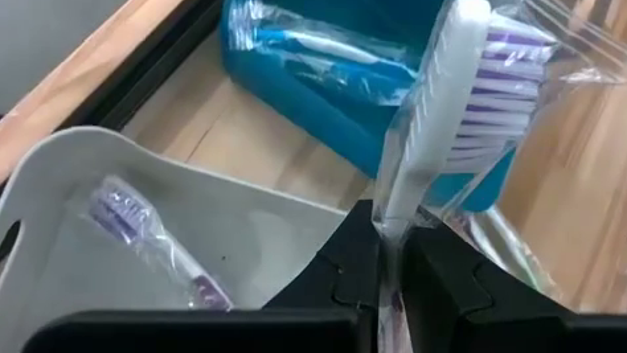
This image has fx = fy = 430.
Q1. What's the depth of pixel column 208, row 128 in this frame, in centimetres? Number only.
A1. 26.4

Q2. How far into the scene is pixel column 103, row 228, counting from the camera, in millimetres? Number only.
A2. 233

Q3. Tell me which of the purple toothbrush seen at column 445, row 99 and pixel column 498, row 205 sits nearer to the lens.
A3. purple toothbrush seen at column 445, row 99

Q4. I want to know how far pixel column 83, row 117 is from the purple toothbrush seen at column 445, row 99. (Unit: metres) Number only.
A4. 0.210

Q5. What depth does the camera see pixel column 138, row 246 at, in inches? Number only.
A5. 8.8

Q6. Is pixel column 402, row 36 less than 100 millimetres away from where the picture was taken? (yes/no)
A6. No.

